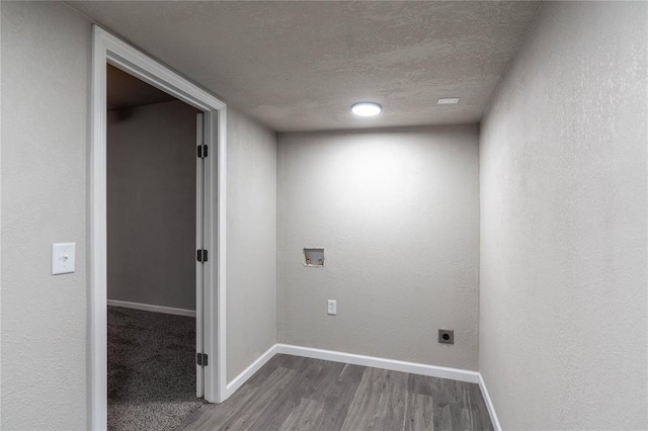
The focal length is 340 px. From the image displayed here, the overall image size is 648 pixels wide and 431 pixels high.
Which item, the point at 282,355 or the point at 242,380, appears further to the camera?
the point at 282,355

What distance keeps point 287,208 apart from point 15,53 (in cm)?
221

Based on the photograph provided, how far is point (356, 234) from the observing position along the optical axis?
2990 mm

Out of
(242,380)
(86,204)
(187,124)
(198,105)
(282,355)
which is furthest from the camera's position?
(187,124)

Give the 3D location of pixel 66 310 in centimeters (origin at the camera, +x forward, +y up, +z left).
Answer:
(131, -37, 100)

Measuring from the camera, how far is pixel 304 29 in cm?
143

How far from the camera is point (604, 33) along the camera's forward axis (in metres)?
0.84

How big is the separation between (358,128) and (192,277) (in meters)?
2.63

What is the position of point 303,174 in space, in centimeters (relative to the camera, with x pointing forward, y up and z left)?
(313, 38, 19)

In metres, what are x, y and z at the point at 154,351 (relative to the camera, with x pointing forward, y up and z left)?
(3.12, -1.26, 1.57)

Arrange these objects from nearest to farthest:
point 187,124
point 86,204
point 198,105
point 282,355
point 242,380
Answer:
point 86,204 < point 198,105 < point 242,380 < point 282,355 < point 187,124

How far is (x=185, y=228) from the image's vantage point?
405 centimetres

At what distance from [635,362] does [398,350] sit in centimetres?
232

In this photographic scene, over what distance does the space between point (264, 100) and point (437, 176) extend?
1.51 m

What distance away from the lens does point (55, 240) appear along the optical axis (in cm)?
127

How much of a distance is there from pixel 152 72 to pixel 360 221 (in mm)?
1906

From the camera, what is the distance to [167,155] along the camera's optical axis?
4121 millimetres

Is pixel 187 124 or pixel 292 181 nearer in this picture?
pixel 292 181

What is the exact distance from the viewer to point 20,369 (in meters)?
1.17

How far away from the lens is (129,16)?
1360mm

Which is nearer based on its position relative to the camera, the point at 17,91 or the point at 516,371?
the point at 17,91

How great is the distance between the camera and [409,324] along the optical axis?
287cm

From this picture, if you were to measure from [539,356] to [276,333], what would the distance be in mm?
2356
